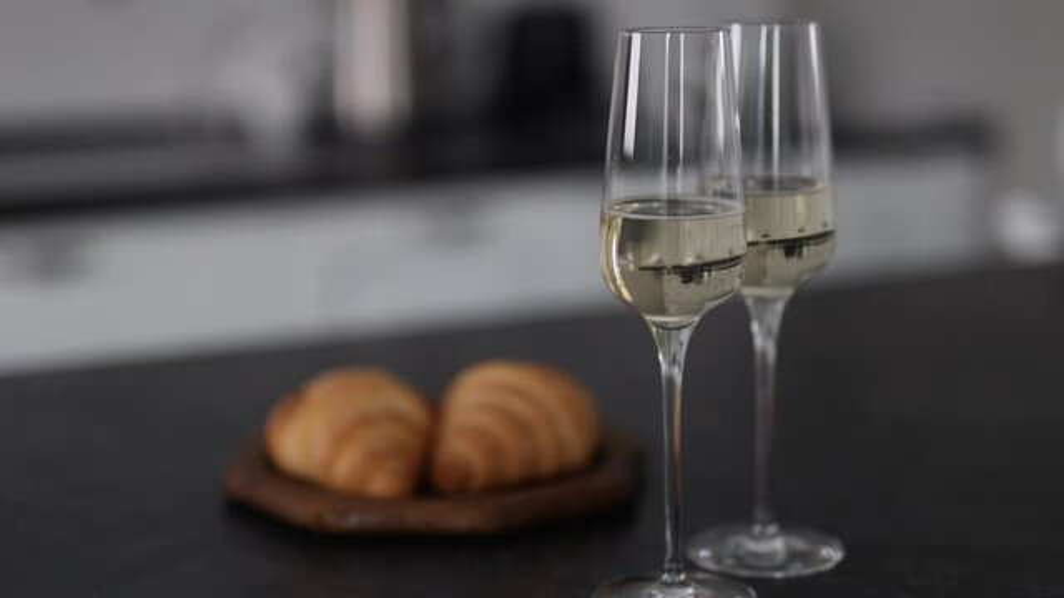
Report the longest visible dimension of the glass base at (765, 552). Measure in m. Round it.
0.07 m.
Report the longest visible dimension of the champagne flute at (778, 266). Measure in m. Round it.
0.25 m.
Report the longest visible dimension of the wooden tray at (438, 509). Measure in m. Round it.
0.19 m.
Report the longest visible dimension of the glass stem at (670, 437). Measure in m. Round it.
0.11 m.
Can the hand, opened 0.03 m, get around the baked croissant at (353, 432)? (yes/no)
No.
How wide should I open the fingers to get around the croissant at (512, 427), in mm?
79 mm.
